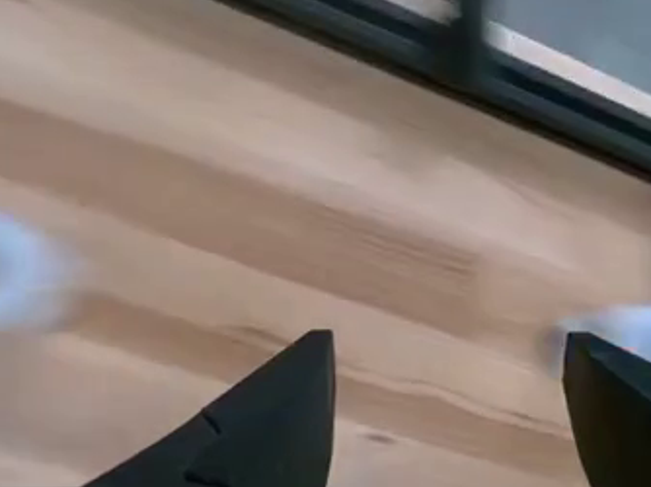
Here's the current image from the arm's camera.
The black frame rail near 437,51 — how far ahead of the fingertips along the approach axis (inches)?
7.0
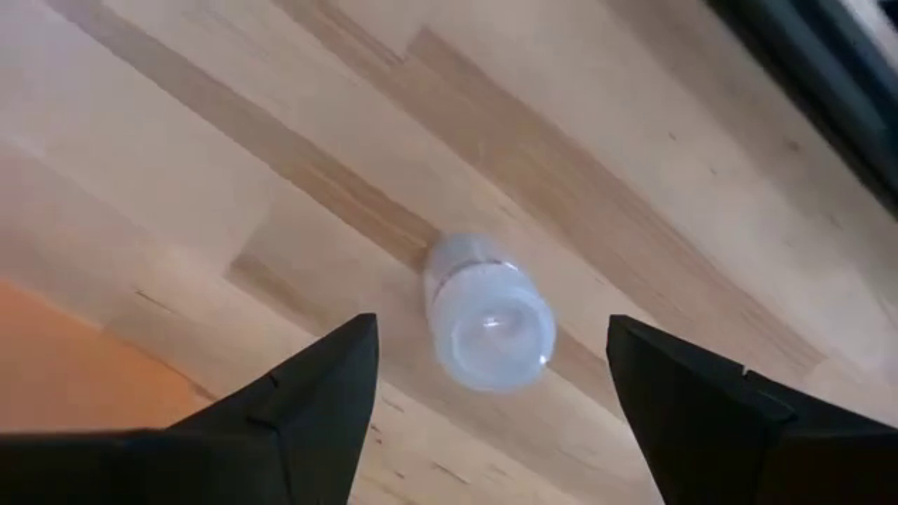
The translucent bottle near 491,320 — how far ahead of the fingertips along the approach axis (inches)?
0.4
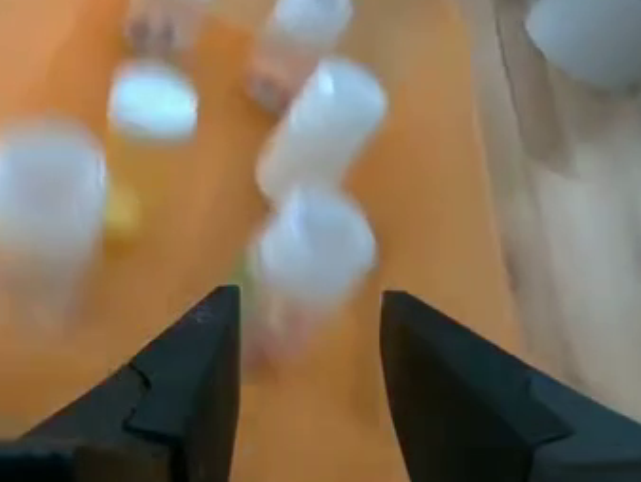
The bottle near 330,122 — how far ahead of the fingertips along the approach axis (inches)?
5.2
